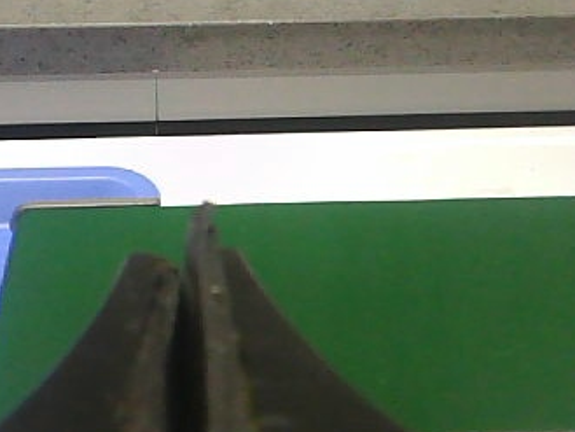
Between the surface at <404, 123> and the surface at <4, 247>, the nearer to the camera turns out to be the surface at <4, 247>.
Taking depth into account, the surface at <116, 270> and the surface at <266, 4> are 0.268 meters apart.
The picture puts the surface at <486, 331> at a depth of 0.406 meters.
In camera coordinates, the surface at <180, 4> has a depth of 0.603 meters.
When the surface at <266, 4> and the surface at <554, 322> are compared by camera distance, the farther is the surface at <266, 4>.
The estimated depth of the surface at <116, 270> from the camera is 0.421 meters.
